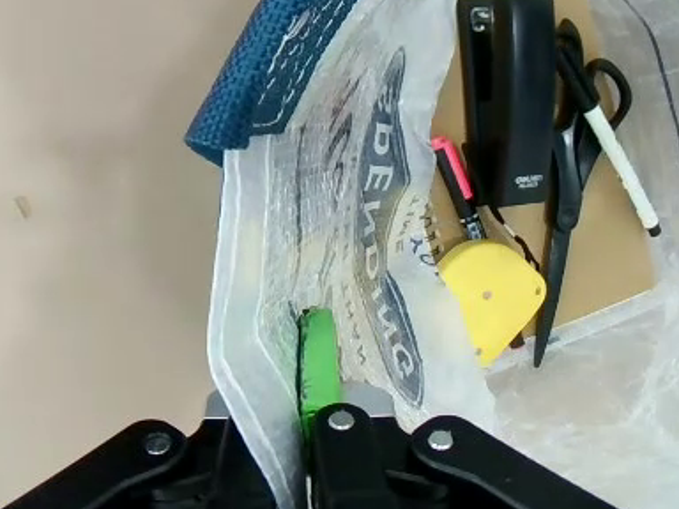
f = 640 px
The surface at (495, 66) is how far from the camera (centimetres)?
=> Close to 29.7 cm.
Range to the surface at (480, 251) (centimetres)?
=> It's about 31.9 cm away.
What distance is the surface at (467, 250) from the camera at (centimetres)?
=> Roughly 31.8 cm.
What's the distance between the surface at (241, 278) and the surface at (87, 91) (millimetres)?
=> About 255 mm, straight-line.
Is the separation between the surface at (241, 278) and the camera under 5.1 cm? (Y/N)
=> N
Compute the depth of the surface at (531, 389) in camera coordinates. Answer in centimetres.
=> Looks like 35.9 cm.
